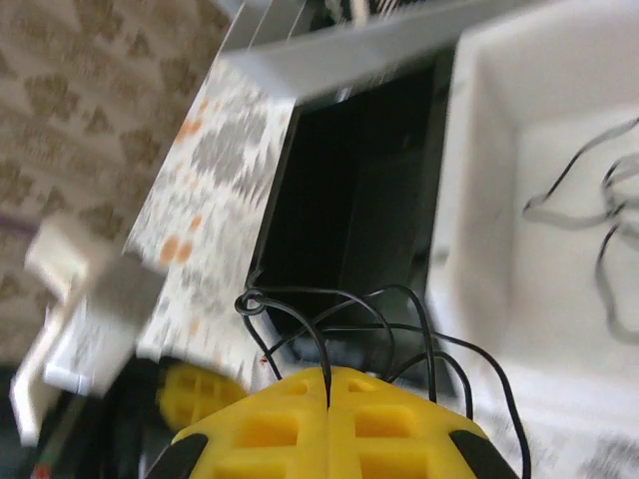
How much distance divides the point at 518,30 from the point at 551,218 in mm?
99

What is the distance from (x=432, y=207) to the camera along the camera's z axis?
0.575 feet

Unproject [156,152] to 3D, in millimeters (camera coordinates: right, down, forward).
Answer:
(-289, -151, 674)

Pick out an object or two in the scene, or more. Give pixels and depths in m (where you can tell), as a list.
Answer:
- thin black cable [339,305]
- white bin [539,151]: 0.231 m
- black bin [360,201]: 0.309 m

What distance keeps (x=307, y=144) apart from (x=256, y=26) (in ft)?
0.744

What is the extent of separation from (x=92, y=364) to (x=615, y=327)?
224 mm

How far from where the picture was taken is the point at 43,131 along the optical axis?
562 mm

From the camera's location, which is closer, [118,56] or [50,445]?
[50,445]

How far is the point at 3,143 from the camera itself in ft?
1.753

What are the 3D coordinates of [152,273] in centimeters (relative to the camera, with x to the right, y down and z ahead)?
(-7.0, 1.4, 16.1)

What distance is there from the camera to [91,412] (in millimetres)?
161

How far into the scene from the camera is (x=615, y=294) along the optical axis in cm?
18.3

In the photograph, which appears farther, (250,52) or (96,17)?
(96,17)

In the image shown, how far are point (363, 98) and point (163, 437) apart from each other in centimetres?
22.3

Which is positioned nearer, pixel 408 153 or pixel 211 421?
pixel 211 421

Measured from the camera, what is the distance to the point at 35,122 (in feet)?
1.817

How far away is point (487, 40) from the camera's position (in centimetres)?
19.5

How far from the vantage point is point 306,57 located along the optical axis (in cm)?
33.2
